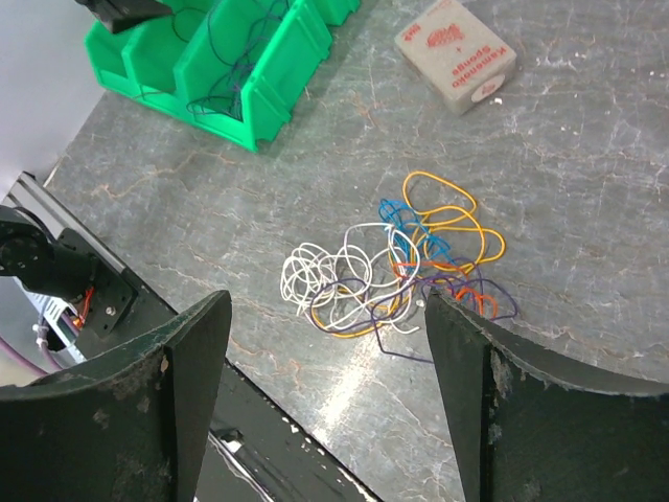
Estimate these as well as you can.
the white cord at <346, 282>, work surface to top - 2.0 centimetres
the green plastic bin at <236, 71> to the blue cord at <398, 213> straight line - 28.7 centimetres
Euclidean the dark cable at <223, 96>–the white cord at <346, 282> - 28.9 centimetres
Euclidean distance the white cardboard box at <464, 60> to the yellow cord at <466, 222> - 15.2 centimetres
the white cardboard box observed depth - 37.5 centimetres
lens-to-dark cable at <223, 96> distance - 50.2 centimetres
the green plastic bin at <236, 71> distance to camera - 50.5 centimetres
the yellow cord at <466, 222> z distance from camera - 35.8 centimetres
